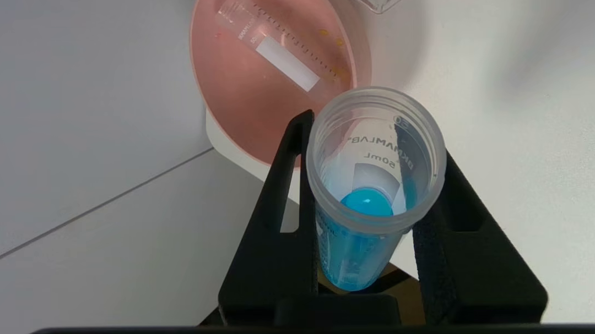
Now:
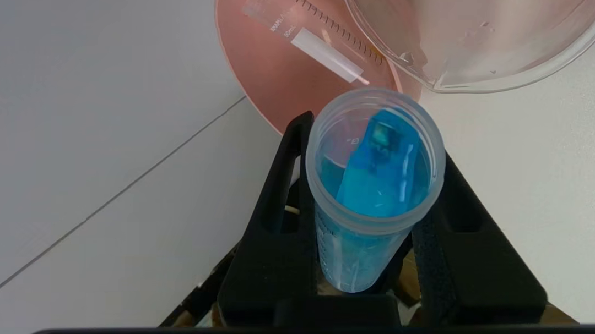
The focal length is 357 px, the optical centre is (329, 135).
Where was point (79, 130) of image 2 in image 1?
[22, 134]
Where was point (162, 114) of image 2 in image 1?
[114, 143]
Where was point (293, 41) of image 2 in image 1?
[258, 48]
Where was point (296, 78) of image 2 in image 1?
[256, 101]
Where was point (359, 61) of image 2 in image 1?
[315, 69]
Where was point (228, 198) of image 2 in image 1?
[167, 277]
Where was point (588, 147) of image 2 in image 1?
[518, 135]
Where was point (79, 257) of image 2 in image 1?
out of view
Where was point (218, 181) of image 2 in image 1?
[159, 250]
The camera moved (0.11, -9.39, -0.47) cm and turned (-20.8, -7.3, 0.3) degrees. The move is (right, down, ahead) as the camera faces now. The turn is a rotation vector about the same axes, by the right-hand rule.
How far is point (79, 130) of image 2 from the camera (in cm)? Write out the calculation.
Same point in image 1: (22, 134)
Lens distortion: small
With the camera's turn undone = (22, 134) rotated by (20.8, 7.3, -0.3) degrees = (77, 6)
Parallax in y = 6 - 130 = -124 px
Pixels from centre = 6 - 135 = -129 px
Depth = (focal length · move down - pixels from centre · move ahead) / parallax = (357 · (-9.39) - (-129) · (-0.47)) / (-124) = (-3352.23 - 60.63) / (-124) = -3412.86 / (-124) = 27.5 cm
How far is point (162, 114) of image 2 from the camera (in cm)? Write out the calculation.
Same point in image 1: (114, 143)
Lens distortion: small
With the camera's turn undone = (114, 143) rotated by (20.8, 7.3, -0.3) degrees = (162, 13)
Parallax in y = 13 - 114 = -101 px
Pixels from centre = 13 - 135 = -122 px
Depth = (focal length · move down - pixels from centre · move ahead) / parallax = (357 · (-9.39) - (-122) · (-0.47)) / (-101) = (-3352.23 - 57.34) / (-101) = -3409.57 / (-101) = 33.8 cm
